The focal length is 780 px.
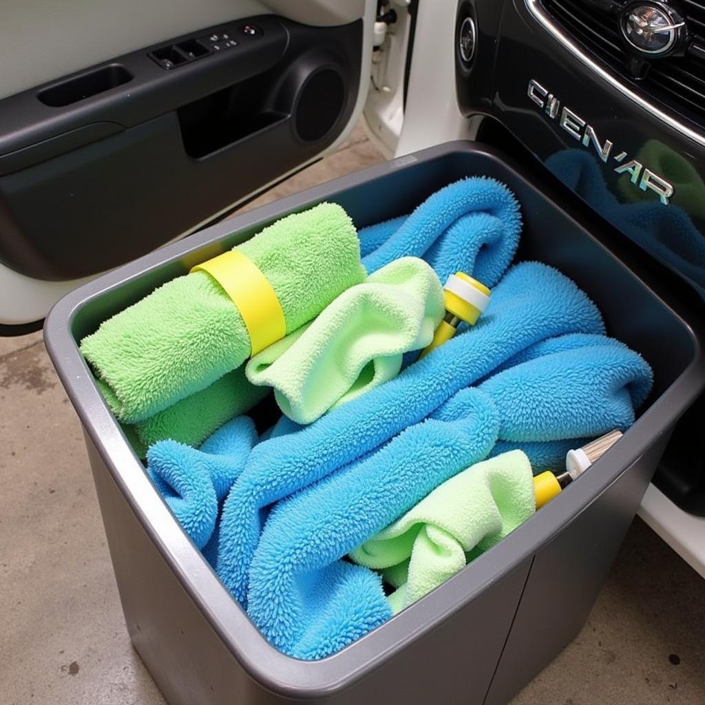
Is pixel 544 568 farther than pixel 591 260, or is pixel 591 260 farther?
pixel 591 260

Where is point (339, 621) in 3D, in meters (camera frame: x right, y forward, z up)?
(-0.01, 0.43, -0.15)

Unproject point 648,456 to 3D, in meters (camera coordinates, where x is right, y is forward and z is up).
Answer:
(0.19, 0.49, -0.07)

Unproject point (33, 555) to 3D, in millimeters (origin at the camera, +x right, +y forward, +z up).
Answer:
(-312, 765, -198)

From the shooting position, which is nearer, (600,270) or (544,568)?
(544,568)

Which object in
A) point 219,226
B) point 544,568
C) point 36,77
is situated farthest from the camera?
point 36,77

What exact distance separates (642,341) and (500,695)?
1.02ft

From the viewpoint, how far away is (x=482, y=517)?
1.49 ft

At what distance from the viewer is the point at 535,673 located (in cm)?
70

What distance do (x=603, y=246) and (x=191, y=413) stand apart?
1.07ft

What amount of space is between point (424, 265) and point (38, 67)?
1.28 feet

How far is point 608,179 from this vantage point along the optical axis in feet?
1.71

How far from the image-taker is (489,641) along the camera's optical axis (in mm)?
498

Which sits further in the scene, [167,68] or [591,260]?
[167,68]

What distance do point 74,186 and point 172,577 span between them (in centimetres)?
40

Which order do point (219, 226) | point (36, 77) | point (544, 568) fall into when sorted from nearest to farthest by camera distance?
point (544, 568) < point (219, 226) < point (36, 77)

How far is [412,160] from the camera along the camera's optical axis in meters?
0.64

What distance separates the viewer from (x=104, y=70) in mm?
710

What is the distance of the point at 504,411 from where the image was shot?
1.71ft

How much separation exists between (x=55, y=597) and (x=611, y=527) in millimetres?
516

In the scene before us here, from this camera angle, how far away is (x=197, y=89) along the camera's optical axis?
2.40 feet

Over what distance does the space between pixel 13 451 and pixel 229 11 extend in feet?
1.68

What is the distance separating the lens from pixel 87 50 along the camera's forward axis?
0.70 m
